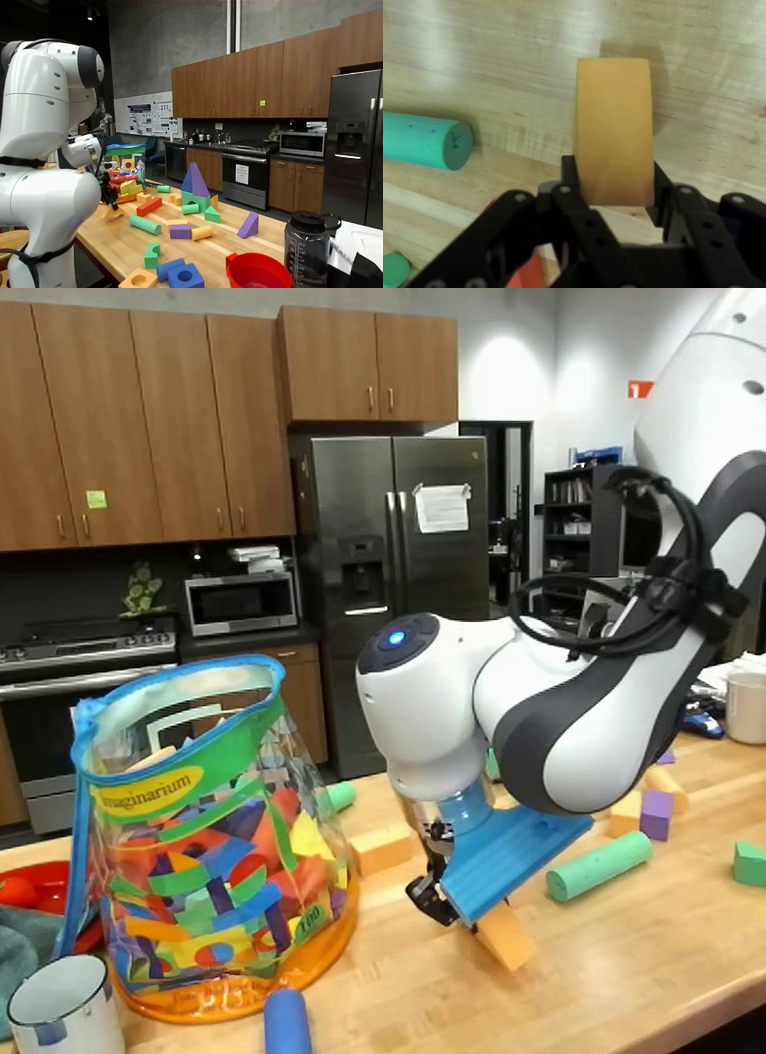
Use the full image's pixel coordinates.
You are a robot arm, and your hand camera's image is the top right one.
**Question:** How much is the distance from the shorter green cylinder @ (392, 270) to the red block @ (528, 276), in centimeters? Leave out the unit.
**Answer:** 18.3

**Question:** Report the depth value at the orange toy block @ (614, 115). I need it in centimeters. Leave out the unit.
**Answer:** 14.9

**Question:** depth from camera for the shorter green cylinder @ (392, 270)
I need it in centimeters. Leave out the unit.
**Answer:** 32.1

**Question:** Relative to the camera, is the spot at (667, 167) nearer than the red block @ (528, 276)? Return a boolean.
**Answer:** true

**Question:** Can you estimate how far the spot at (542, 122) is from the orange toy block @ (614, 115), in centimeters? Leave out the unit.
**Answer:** 7.3

